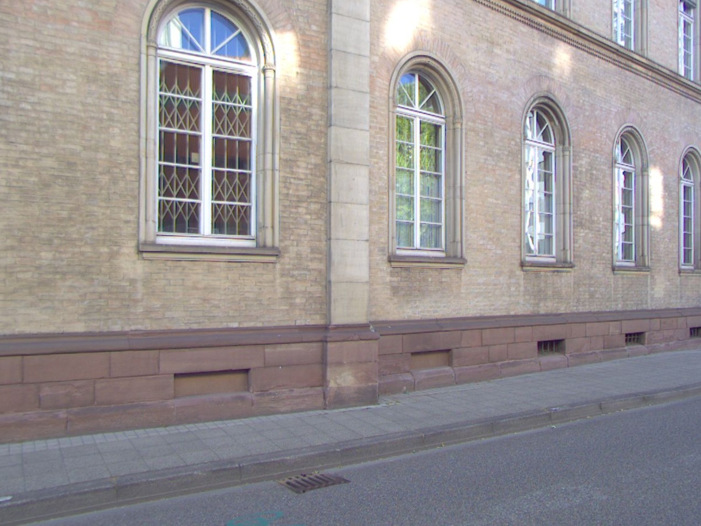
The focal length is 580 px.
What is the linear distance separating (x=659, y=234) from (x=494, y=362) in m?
6.38

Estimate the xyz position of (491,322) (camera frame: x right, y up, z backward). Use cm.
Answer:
(222, -91, -919)

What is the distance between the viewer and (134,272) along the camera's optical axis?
5831 millimetres

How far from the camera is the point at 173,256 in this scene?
19.8ft

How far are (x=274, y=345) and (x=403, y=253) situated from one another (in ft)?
7.91

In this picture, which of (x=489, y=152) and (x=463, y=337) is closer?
(x=463, y=337)

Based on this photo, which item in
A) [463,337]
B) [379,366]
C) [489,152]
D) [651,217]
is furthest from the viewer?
[651,217]

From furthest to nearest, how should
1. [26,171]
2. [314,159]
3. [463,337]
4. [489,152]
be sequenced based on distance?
[489,152] → [463,337] → [314,159] → [26,171]

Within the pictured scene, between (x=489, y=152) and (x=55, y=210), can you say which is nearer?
(x=55, y=210)

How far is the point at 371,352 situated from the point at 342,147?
7.87 feet

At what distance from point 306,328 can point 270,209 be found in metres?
1.40

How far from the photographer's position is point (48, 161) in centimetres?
549

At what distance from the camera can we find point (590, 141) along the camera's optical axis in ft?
37.1

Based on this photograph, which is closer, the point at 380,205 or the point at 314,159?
the point at 314,159

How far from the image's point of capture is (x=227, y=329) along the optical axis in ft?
20.8

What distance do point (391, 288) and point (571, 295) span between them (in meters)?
4.49

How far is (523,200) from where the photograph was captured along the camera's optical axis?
34.4 feet

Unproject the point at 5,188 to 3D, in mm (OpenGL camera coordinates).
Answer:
(-3155, 653, -5206)

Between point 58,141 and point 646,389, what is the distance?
8.07 m

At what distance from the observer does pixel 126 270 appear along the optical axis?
5821 mm

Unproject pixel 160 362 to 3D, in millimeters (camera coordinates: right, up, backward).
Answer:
(-1954, -984, -5886)

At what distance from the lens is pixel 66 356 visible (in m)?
5.46

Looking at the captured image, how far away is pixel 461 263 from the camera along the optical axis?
29.2 feet
